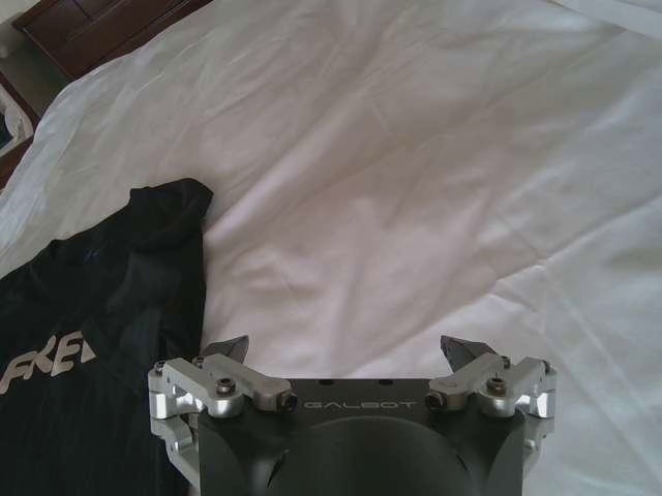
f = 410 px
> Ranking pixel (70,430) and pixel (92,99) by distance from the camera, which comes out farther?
pixel (92,99)
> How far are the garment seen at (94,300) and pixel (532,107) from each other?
approximately 50.7 centimetres
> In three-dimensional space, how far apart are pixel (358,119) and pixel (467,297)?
approximately 26.7 centimetres
